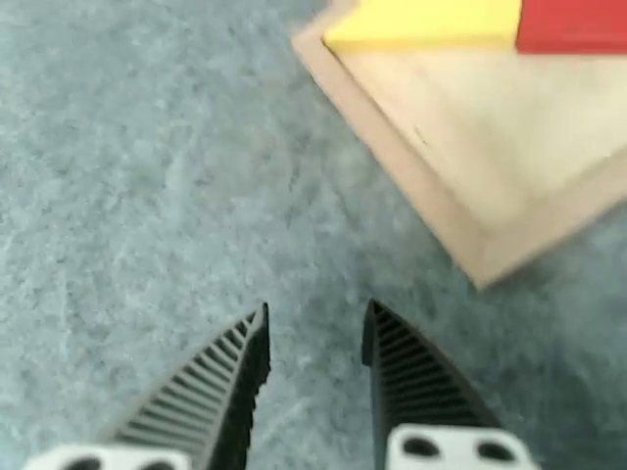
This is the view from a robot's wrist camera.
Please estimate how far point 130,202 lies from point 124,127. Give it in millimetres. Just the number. 38
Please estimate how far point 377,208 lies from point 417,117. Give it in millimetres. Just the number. 35
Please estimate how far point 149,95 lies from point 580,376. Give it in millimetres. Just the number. 199
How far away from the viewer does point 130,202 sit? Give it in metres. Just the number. 0.192
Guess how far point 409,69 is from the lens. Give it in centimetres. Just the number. 15.9
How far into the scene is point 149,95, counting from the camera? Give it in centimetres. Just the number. 20.4
